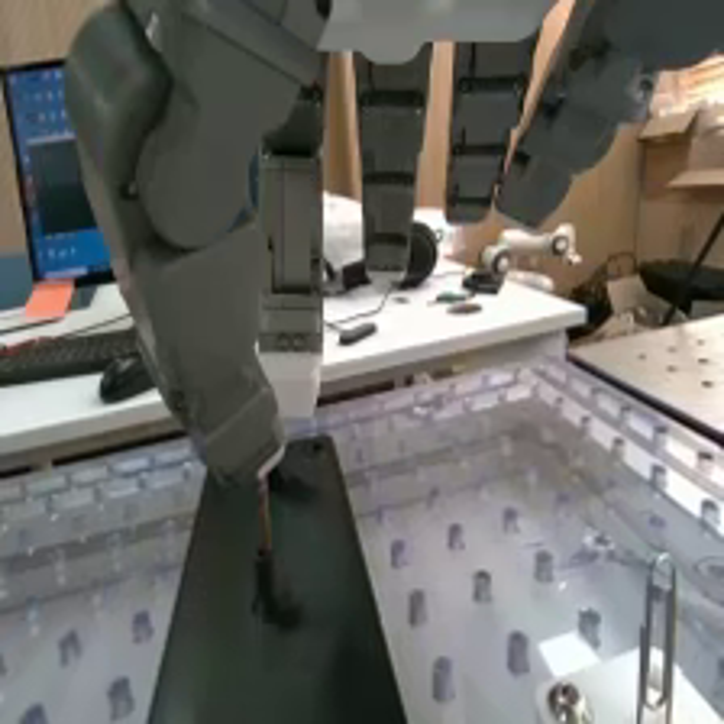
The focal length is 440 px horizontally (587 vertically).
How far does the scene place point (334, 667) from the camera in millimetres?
127

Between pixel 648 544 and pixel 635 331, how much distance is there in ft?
6.940

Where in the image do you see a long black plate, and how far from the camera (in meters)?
[298, 631], 0.139 meters

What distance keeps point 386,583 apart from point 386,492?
5.0cm

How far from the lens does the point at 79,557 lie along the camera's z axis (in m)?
0.200

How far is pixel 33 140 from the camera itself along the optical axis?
830mm

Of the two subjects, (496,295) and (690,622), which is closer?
(690,622)

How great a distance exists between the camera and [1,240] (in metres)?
2.233

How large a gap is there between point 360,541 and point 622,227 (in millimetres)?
3170

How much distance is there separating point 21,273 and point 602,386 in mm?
2634

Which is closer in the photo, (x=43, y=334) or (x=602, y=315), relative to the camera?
(x=43, y=334)

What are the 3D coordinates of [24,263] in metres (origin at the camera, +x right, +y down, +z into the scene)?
(-1.672, -0.356, 2.142)

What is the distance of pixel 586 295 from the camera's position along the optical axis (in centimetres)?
277.2

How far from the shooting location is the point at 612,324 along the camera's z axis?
2.077 metres

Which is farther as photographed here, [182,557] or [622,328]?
[622,328]

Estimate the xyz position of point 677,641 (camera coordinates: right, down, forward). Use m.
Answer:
(0.093, 0.063, 0.131)

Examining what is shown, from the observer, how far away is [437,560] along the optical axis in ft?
0.562

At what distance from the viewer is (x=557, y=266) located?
9.167ft

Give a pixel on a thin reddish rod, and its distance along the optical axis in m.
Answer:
[263,521], 0.151 m
